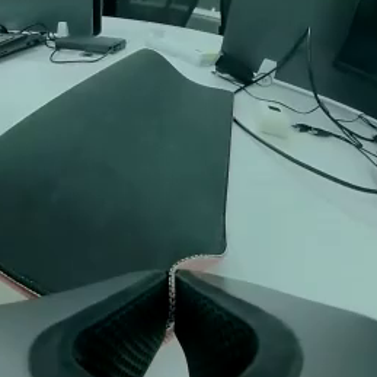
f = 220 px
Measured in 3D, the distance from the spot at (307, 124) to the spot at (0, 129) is 19 inches.
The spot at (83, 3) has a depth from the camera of 18 inches.
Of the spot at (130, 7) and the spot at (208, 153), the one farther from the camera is the spot at (130, 7).
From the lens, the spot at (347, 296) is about 6 inches away.
